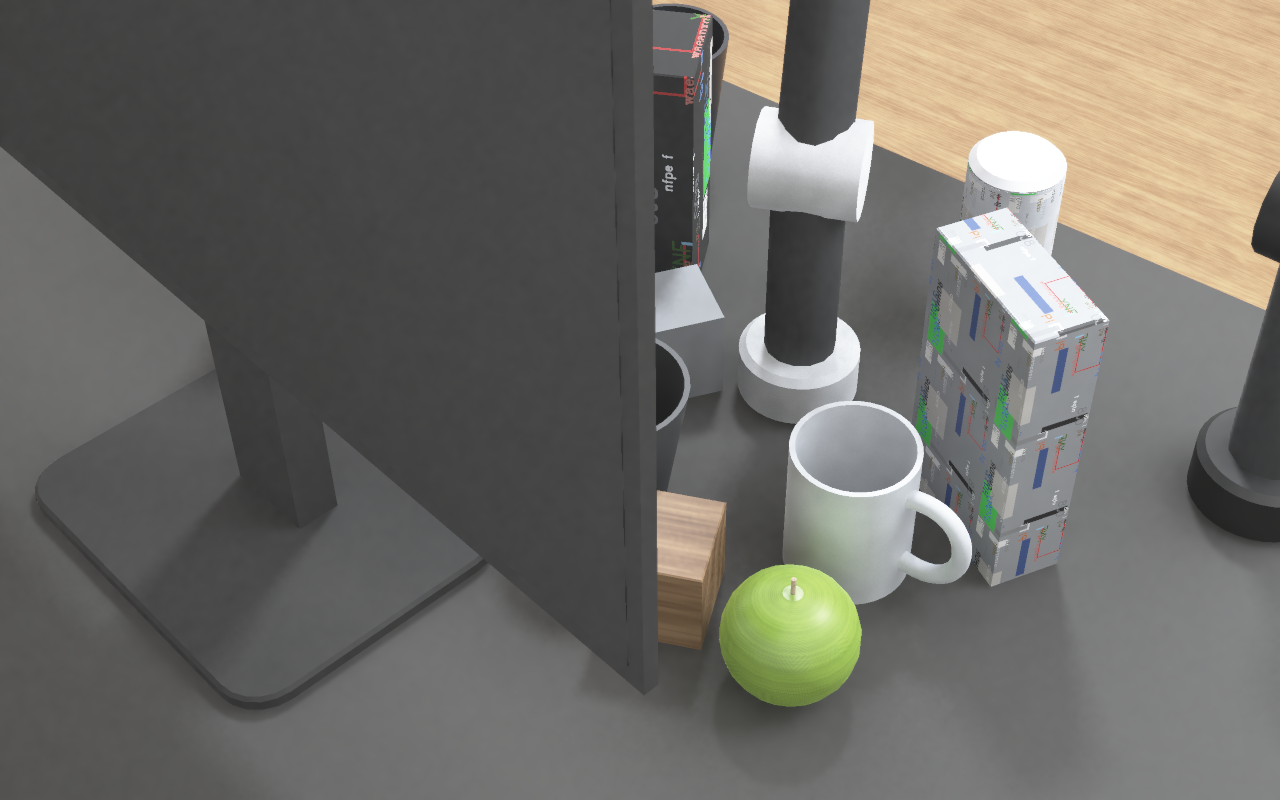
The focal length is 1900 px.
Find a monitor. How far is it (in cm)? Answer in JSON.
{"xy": [381, 295], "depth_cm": 76.3}
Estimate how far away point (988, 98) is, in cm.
256.2
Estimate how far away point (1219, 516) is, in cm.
100.8
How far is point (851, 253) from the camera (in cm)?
118.3
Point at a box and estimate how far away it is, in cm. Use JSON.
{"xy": [1004, 390], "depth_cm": 91.0}
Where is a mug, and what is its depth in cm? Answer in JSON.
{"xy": [866, 522], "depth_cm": 93.8}
